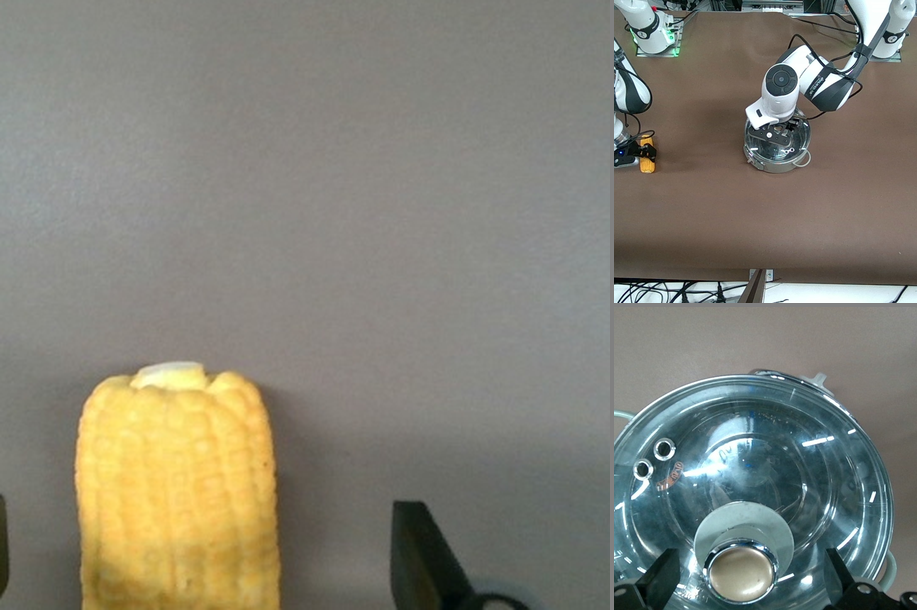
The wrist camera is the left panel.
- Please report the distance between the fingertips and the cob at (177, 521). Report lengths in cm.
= 1.5
